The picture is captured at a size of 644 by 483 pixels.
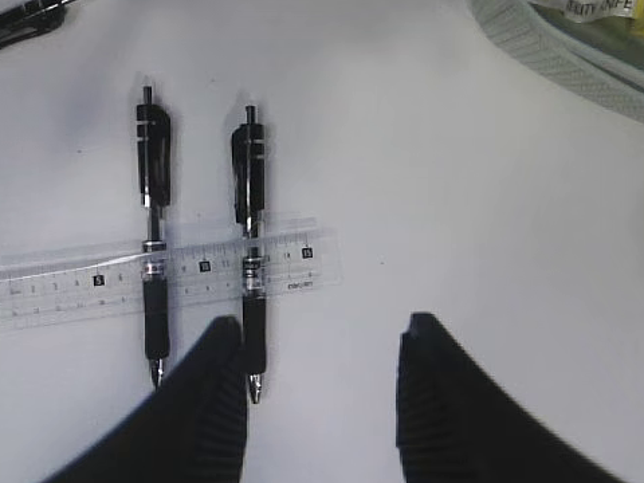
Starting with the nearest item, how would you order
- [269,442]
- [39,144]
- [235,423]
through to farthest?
[235,423]
[39,144]
[269,442]

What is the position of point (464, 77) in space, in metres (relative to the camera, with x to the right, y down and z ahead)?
(0.072, -0.083, 0.328)

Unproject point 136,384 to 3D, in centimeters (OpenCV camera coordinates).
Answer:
(-9.3, 7.1, 33.6)

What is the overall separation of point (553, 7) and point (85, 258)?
0.259 meters

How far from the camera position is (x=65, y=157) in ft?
1.057

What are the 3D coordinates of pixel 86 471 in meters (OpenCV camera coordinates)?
(-0.025, 0.024, 0.073)

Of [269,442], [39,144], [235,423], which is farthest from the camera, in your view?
[269,442]

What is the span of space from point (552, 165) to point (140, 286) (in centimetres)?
21.6

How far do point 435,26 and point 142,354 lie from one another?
22.0 cm

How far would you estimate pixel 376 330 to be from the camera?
0.341 meters

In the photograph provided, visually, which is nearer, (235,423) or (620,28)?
(235,423)

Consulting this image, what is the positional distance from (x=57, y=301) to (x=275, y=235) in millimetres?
110

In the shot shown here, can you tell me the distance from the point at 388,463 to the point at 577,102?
20.9 centimetres

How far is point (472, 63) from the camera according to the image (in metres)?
0.328

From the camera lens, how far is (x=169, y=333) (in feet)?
1.089

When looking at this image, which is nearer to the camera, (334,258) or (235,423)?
(235,423)

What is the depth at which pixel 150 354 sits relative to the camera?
1.070 feet

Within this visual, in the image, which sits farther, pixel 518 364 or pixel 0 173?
pixel 518 364

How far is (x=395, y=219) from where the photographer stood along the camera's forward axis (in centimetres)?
33.5

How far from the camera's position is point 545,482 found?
0.071 metres

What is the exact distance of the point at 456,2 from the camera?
0.324 m

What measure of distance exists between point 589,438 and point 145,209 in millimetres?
257

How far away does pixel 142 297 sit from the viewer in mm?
326
